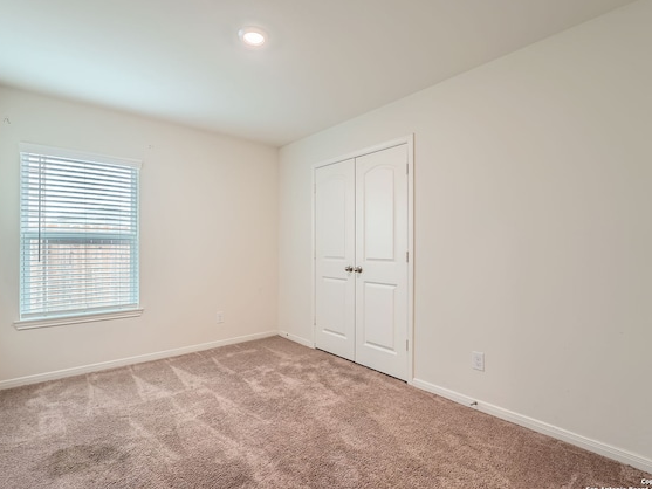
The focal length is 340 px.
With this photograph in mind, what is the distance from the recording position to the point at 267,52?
7.68 ft

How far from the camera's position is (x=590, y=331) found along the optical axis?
204 centimetres

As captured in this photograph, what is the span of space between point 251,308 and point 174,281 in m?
1.03

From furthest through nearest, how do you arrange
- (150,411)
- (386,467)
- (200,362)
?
(200,362) > (150,411) > (386,467)

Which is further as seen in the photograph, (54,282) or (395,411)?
(54,282)

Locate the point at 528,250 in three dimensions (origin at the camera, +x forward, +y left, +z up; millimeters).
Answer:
(2304, -1344, -43)

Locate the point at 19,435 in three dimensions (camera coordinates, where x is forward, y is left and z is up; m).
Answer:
(2.13, 1.95, -1.21)

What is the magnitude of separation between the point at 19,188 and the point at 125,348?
5.65ft

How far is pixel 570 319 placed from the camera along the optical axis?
212cm

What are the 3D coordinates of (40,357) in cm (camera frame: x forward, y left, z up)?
(297, 252, -100)

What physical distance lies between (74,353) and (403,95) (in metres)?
3.81

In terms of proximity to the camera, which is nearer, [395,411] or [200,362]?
[395,411]

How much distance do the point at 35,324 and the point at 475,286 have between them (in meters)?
3.69

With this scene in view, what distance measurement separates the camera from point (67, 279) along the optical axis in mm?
3112

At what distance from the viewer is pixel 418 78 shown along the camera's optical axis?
2738 mm

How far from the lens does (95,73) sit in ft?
8.49

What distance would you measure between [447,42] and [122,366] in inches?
155

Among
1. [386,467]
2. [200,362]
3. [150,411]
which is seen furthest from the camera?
[200,362]

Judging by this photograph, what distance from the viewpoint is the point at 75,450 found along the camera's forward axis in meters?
1.99

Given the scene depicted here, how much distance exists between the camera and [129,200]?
136 inches

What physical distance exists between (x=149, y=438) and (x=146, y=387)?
2.83 feet

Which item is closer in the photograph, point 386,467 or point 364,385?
point 386,467

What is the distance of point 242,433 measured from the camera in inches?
86.1
